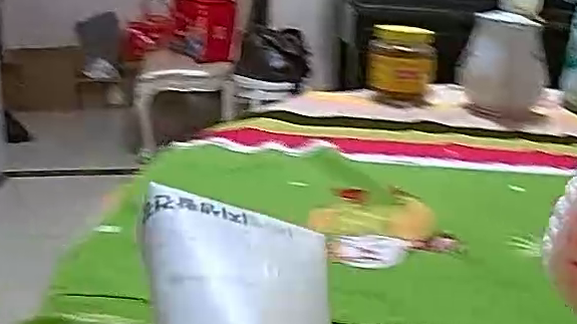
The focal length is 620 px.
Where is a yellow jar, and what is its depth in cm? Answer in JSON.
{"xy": [401, 59], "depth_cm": 83.7}
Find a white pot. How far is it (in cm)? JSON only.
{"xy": [502, 68], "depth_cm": 77.5}
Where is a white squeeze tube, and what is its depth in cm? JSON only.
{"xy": [235, 281], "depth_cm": 11.1}
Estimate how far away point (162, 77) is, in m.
2.78
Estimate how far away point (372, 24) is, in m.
2.26
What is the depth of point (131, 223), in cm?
46.7
